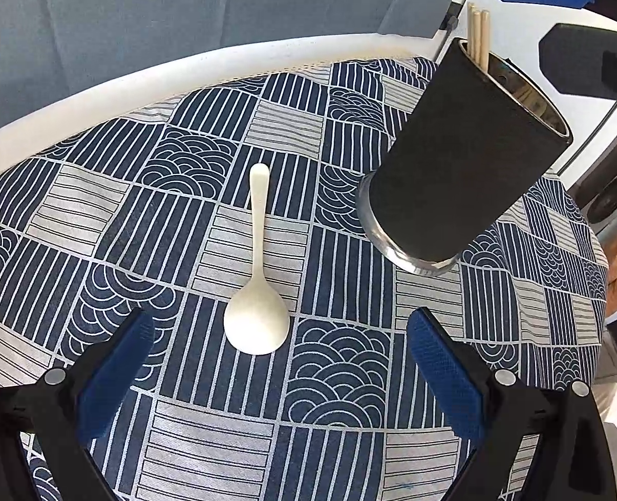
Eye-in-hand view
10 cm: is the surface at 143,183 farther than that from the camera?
yes
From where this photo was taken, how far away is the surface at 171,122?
26.3 cm
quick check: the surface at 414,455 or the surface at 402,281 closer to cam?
the surface at 414,455
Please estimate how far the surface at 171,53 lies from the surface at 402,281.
35.0 cm
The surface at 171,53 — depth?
29.2 cm
